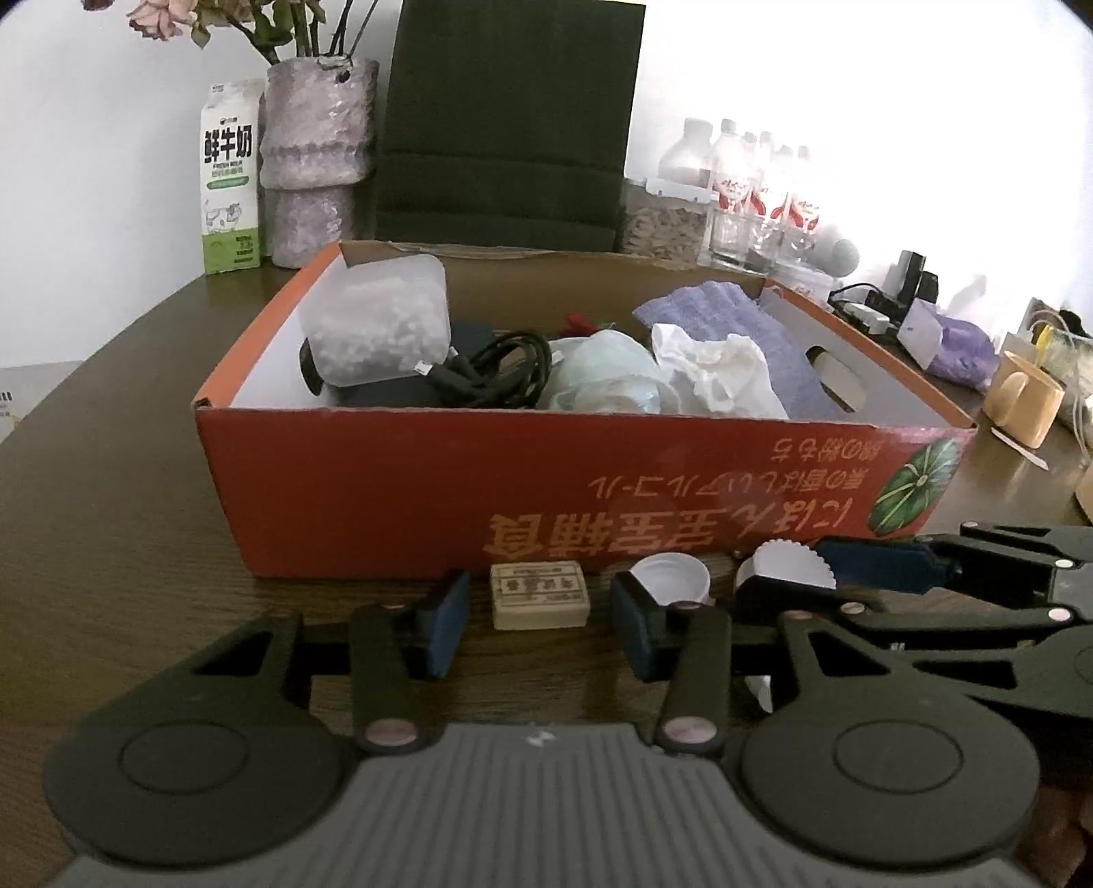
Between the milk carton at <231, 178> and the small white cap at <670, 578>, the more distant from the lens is the milk carton.
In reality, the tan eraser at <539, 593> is 3.2 centimeters wide.
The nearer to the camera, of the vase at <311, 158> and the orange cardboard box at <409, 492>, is the orange cardboard box.
